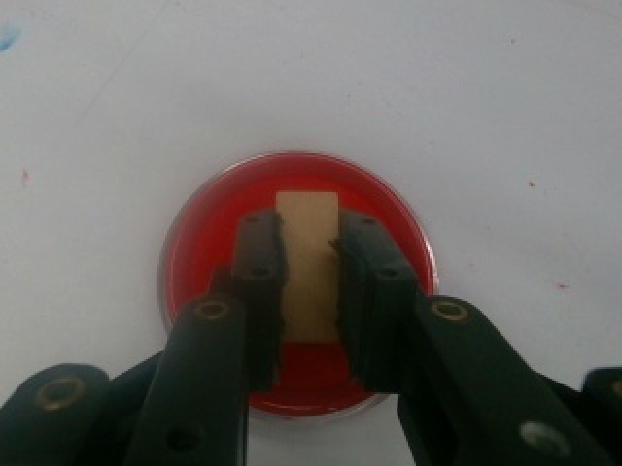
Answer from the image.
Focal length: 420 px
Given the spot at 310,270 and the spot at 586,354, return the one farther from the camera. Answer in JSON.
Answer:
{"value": "spot at 586,354"}
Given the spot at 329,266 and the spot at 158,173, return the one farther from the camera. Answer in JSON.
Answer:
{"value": "spot at 158,173"}
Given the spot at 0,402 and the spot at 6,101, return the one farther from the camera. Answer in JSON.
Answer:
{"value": "spot at 6,101"}
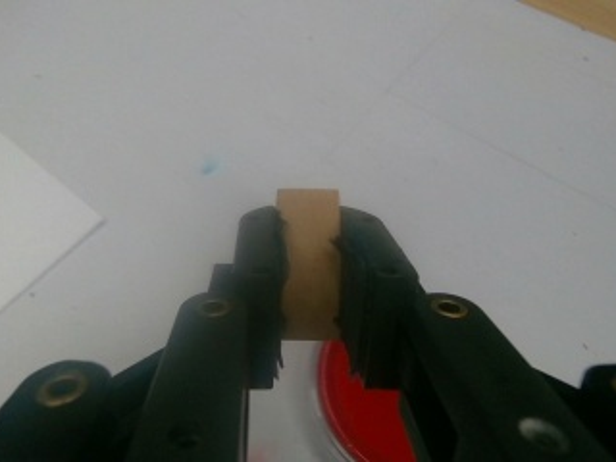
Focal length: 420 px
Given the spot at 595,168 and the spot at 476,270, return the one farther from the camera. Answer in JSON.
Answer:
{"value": "spot at 595,168"}
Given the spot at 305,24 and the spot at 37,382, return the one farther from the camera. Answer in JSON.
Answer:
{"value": "spot at 305,24"}
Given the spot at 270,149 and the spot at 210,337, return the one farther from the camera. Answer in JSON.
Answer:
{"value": "spot at 270,149"}
